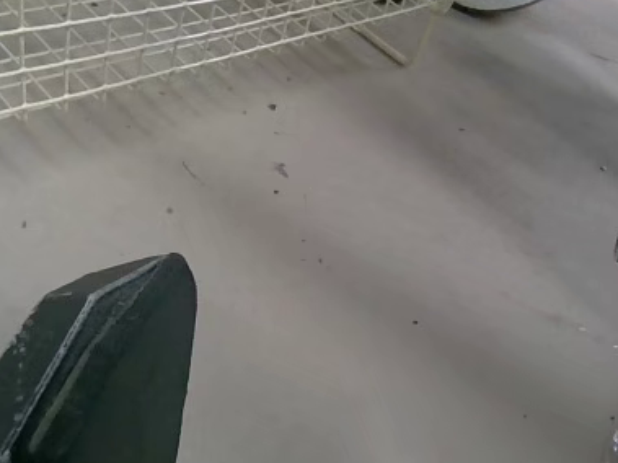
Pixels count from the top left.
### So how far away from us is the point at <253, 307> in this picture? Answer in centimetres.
About 18.7 centimetres.

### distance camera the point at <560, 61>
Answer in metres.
About 0.372 metres.

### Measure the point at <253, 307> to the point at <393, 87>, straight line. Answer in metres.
About 0.151 metres.

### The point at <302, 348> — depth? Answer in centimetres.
About 18.2 centimetres.

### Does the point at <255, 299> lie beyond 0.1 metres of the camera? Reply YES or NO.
YES.

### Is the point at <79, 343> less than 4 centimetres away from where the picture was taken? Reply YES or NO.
NO.

